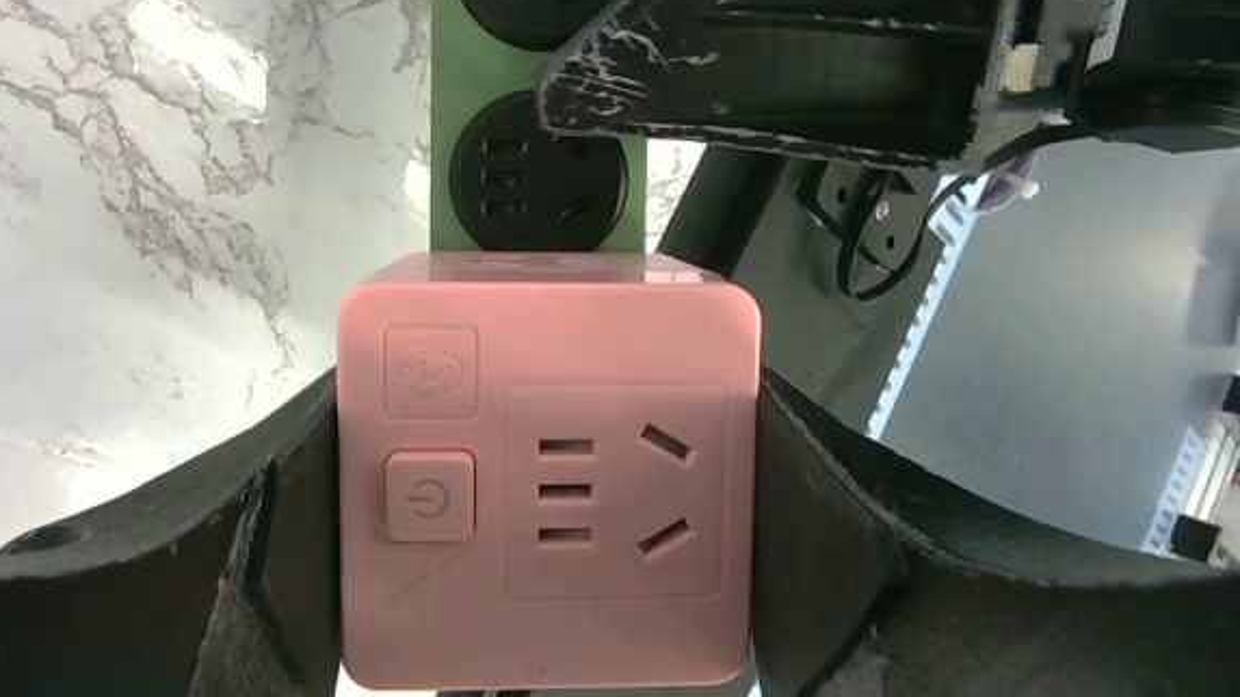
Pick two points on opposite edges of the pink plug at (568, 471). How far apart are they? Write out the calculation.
Actual span ≈ 5.7 cm
Edges: (340, 471), (754, 471)
Span in the image = 754 − 340 = 414 px
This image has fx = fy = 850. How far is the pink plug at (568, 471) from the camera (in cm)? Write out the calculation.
Depth = focal length × actual span ÷ span in the image = 850 × 5.7 ÷ 414 = 11.7 cm
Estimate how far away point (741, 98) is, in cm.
15.7
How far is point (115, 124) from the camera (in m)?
0.20
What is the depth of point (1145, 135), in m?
0.28
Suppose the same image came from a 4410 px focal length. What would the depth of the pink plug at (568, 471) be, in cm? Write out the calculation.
Depth = focal length × actual span ÷ span in the image = 4410 × 5.7 ÷ 414 = 60.7 cm
